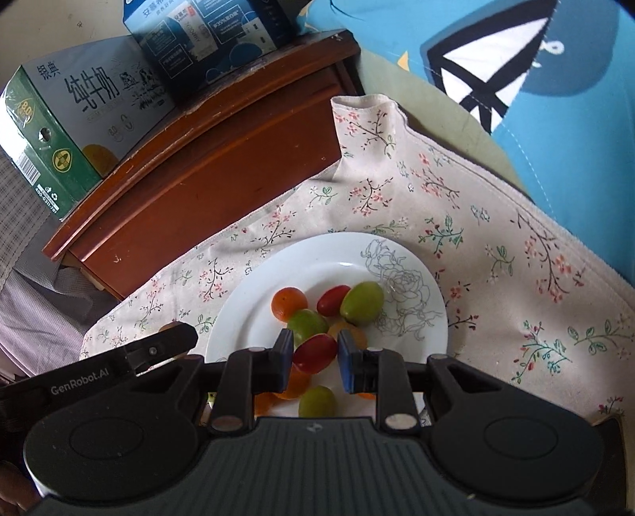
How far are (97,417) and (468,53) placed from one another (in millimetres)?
199

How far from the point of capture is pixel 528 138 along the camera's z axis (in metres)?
0.098

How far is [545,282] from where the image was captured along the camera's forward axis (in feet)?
0.422

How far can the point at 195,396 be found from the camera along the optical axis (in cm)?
7.5

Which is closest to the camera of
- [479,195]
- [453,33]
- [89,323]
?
[453,33]

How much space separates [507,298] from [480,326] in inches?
1.10

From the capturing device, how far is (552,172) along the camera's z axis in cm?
9.3

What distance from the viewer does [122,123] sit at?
32.0 cm

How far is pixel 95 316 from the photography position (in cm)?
54.0

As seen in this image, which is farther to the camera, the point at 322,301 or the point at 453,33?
the point at 322,301

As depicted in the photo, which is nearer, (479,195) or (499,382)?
(499,382)

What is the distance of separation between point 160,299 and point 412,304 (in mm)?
322

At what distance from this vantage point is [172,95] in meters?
0.461

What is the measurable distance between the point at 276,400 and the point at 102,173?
0.308 metres

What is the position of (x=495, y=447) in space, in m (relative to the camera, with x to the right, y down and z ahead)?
(0.037, 0.036, 0.043)

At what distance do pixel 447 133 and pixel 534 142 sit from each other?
0.091 metres

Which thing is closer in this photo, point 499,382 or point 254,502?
point 254,502

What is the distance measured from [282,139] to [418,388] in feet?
0.986

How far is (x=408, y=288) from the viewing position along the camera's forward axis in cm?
21.5

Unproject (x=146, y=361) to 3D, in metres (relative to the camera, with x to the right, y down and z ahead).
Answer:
(-0.094, 0.054, 0.142)

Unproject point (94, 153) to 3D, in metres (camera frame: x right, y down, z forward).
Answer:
(-0.258, -0.134, 0.258)

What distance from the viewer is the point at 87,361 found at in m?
0.104

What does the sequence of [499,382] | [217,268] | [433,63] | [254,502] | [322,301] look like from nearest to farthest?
1. [254,502]
2. [499,382]
3. [433,63]
4. [322,301]
5. [217,268]
